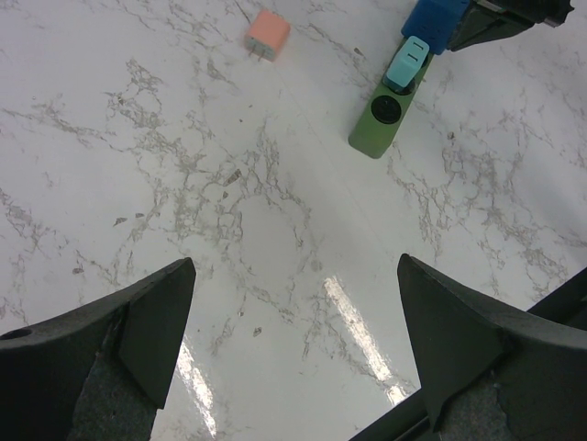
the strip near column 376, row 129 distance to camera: 0.413 metres
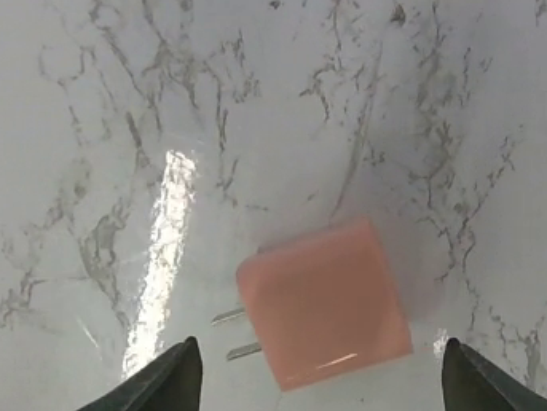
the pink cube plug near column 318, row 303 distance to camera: 0.176 metres
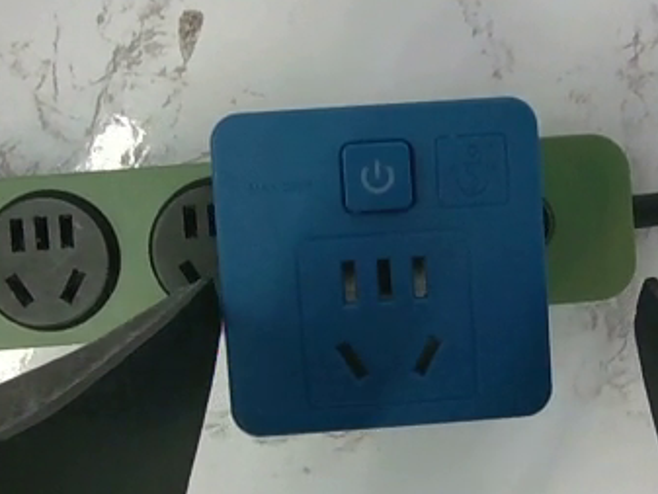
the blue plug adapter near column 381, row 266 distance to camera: 0.142 metres
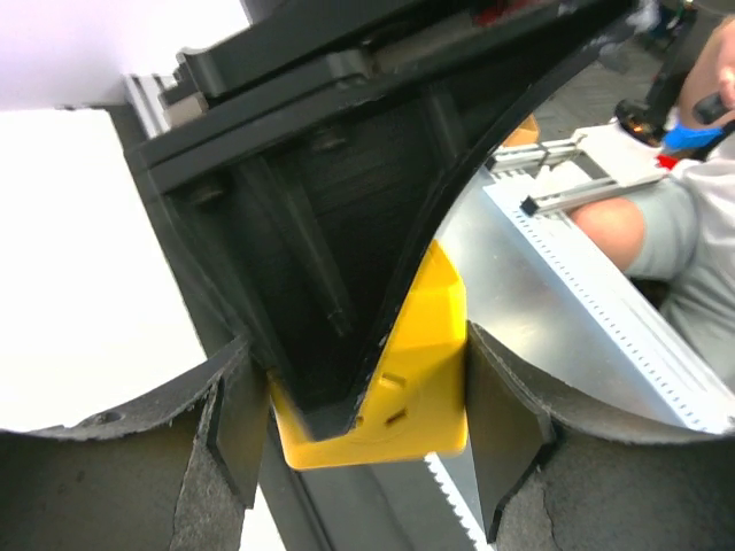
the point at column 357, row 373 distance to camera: 0.109 metres
